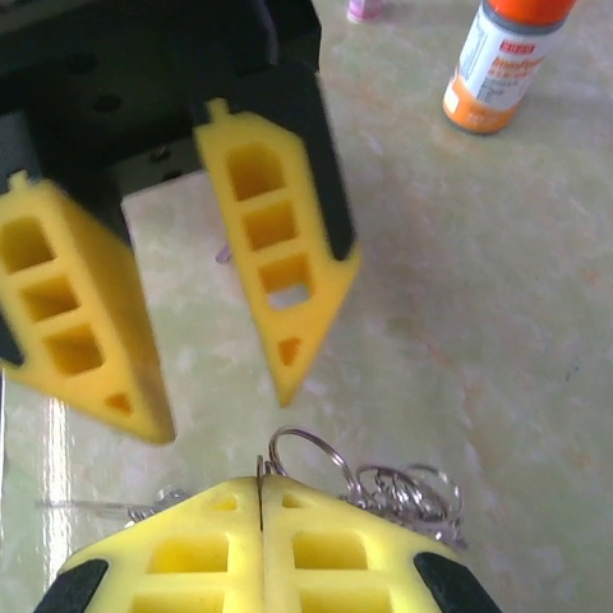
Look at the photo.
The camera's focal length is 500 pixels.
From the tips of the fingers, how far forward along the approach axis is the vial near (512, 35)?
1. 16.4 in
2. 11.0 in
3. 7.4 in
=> 2.
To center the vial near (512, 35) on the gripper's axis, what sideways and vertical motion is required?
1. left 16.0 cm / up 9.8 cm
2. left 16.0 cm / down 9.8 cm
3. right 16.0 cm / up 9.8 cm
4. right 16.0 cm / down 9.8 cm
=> 3.
